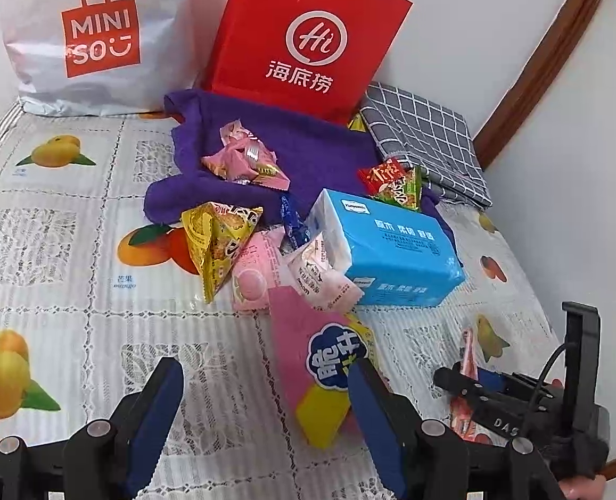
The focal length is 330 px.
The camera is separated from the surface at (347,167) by 46.7cm.
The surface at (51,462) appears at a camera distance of 4.9cm.
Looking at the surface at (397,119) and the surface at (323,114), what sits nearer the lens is the surface at (323,114).
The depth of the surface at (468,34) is 51.6cm.
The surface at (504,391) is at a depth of 25.0cm.
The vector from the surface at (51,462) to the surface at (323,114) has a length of 51.0cm.
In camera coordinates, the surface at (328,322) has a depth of 19.0cm.
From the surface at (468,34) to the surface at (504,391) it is 65.8cm.
